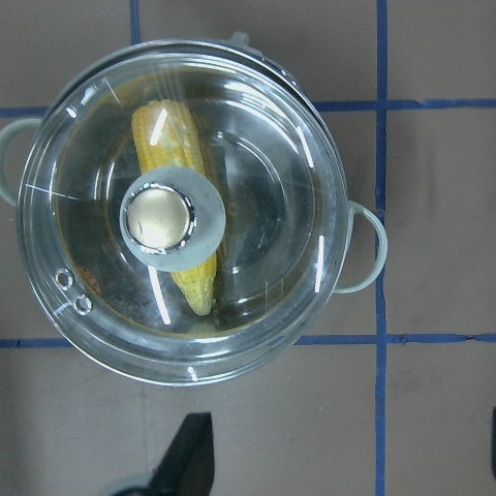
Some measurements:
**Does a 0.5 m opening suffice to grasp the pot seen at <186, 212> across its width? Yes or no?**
yes

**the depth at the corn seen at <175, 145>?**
38.9 cm

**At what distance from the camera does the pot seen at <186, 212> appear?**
28.7 cm

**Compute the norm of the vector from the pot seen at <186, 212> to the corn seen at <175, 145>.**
12.4 cm

